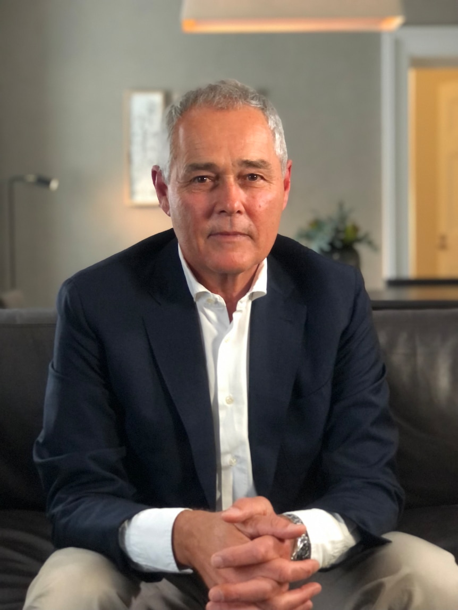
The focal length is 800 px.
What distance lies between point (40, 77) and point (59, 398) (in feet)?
12.6

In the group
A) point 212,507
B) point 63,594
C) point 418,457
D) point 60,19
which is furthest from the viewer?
point 60,19

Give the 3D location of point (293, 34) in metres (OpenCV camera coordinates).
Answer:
(0.39, -1.64, 4.86)

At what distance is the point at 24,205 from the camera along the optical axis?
4.88m

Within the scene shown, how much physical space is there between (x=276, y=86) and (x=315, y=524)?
3941 mm

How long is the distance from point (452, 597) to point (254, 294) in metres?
0.63

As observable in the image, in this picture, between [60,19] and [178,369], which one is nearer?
[178,369]

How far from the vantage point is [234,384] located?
58.3 inches

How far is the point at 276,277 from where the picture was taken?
1.60 meters

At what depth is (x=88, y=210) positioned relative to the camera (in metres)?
4.91

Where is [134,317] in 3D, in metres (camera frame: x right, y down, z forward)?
(-0.17, 0.02, 1.48)

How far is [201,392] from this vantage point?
1.44 m

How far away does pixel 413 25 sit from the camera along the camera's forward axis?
4.84m

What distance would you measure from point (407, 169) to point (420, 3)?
1.00 metres

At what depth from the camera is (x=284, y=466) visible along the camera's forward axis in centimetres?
149

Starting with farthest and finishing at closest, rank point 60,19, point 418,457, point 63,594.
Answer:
point 60,19 > point 418,457 > point 63,594

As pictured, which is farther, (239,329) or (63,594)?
(239,329)

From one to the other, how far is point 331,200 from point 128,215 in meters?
1.25

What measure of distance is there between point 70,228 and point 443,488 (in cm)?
357

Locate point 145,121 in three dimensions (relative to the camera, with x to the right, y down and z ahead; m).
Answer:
(-0.51, -1.11, 4.86)

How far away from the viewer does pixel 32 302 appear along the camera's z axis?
489 cm

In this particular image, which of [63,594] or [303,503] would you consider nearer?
[63,594]

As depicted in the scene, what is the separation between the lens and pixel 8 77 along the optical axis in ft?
15.8
